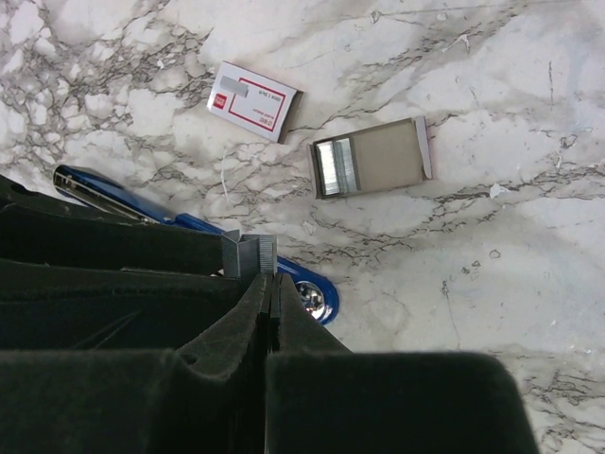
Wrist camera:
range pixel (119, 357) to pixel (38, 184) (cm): 48
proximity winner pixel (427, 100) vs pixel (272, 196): pixel (427, 100)
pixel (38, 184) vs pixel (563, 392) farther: pixel (38, 184)
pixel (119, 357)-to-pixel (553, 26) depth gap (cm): 19
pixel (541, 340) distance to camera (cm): 24
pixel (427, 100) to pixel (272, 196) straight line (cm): 12
